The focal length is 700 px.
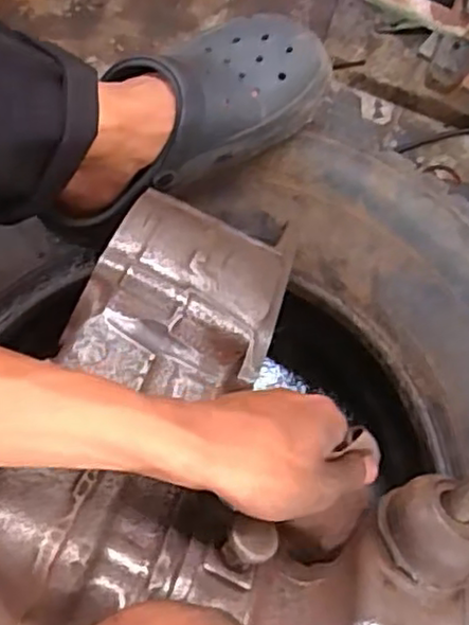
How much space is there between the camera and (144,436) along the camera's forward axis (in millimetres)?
331

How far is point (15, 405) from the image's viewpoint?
1.053 ft

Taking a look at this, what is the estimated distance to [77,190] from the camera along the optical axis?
20.72 inches

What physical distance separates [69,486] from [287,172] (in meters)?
0.355

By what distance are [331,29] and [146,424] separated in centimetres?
72.1

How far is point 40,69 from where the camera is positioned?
1.356 ft

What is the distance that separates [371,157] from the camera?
2.068ft

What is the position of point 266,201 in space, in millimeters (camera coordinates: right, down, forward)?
(28, -100, 627)

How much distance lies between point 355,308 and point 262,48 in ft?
0.770

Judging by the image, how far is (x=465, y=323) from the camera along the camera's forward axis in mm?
587

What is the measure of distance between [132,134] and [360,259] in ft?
0.770

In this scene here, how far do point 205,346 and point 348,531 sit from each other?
14.5 cm

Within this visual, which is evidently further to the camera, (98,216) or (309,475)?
(98,216)

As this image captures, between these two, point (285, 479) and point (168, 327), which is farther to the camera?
point (168, 327)

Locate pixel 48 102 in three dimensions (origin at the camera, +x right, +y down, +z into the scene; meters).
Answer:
(-0.118, -0.133, 0.429)

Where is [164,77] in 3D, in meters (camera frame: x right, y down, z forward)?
(-0.054, -0.180, 0.524)

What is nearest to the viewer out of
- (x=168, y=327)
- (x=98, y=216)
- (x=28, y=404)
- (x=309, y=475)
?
(x=28, y=404)

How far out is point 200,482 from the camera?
0.343 metres

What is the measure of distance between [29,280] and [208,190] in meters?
0.177

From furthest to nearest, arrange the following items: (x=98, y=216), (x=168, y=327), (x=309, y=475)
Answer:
(x=98, y=216) > (x=168, y=327) > (x=309, y=475)

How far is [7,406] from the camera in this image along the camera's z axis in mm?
320

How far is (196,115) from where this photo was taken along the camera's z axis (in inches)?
20.66

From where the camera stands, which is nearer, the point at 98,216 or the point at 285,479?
the point at 285,479
